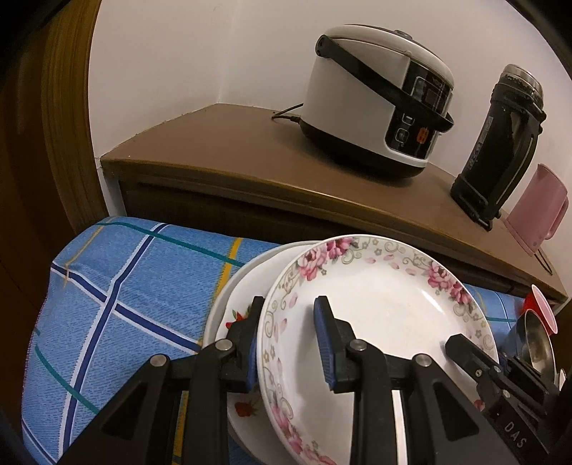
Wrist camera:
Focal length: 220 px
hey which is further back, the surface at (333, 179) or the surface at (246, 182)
the surface at (333, 179)

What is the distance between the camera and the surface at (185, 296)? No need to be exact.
14 cm

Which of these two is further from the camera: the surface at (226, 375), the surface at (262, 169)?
the surface at (262, 169)

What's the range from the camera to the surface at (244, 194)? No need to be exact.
21 cm

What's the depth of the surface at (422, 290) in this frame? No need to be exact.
15 cm

